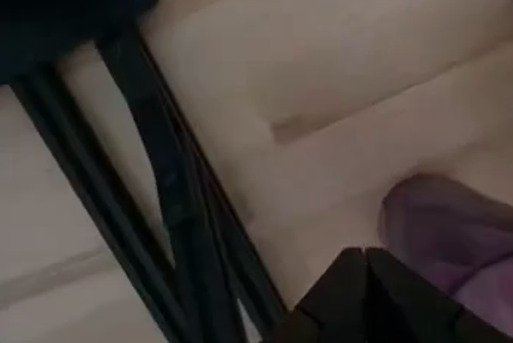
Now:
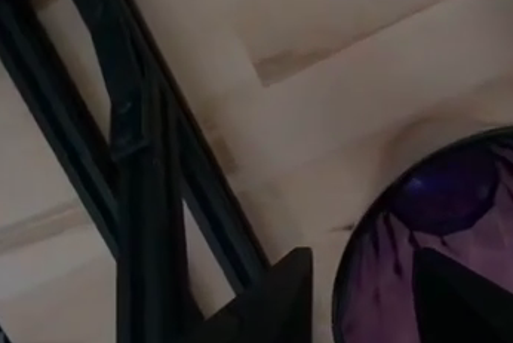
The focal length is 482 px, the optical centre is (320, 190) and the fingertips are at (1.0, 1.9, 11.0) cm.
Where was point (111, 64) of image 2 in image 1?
[154, 138]
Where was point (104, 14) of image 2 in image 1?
[143, 89]
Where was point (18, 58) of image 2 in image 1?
[50, 121]
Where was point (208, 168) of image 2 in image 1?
[233, 221]
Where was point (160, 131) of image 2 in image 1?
[202, 196]
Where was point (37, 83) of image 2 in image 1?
[69, 144]
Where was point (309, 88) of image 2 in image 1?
[318, 148]
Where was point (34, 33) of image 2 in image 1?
[62, 96]
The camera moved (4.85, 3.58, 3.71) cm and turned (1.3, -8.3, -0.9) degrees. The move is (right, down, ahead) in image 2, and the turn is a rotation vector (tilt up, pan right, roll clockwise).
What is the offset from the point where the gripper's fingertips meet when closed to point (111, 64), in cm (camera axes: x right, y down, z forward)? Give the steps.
Match in image 1: (154, 138)
Lens distortion: small
With the camera's turn undone = (154, 138) rotated by (-1.3, 8.3, 0.9) degrees = (230, 149)
Shift in x = 230 - 111 = 119 px
Pixels from centre = 230 - 320 = -90 px
Depth = (focal length × move right - pixels from centre × move ahead) / shift = (482 × 4.85 - (-90) × 3.71) / 119 = (2337.7 - (-333.9)) / 119 = 2671.6 / 119 = 22.5 cm
Right of the camera = (x - centre x) × depth / focal length = (111 - 320) × 22.5 / 482 = -9.8 cm
Down from the camera = (y - centre y) × depth / focal length = (64 - 190) × 22.5 / 482 = -5.9 cm
From the fingertips = (right, down, depth) - fingertips = (-9.8, -5.9, 22.5) - (1.0, 1.9, 11.0) = (-10.8, -7.8, 11.5) cm
Between the fingers? no
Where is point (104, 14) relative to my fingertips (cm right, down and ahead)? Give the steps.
Match in image 1: (143, 89)
Lens distortion: small
With the camera's turn undone = (143, 89) rotated by (-1.3, 8.3, 0.9) degrees = (221, 102)
Shift in x = 221 - 104 = 117 px
Pixels from centre = 221 - 320 = -99 px
Depth = (focal length × move right - pixels from centre × move ahead) / shift = (482 × 4.85 - (-99) × 3.71) / 117 = (2337.7 - (-367.29)) / 117 = 2704.99 / 117 = 23.1 cm
Right of the camera ≈ -10.5 cm
Down from the camera ≈ -8.6 cm
From the fingertips = (right, down, depth) - fingertips = (-10.5, -8.6, 23.1) - (1.0, 1.9, 11.0) = (-11.5, -10.5, 12.1) cm
Between the fingers? no
